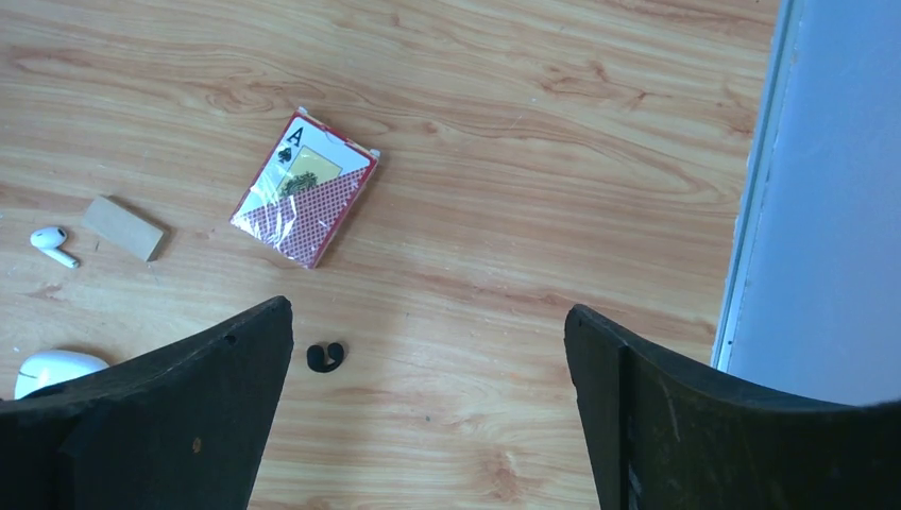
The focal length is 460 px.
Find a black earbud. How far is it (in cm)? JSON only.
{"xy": [317, 363], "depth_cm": 33.4}
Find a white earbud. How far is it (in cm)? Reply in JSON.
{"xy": [48, 238], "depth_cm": 30.6}
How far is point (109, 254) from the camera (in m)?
0.320
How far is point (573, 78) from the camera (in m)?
0.353
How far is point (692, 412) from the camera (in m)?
0.071
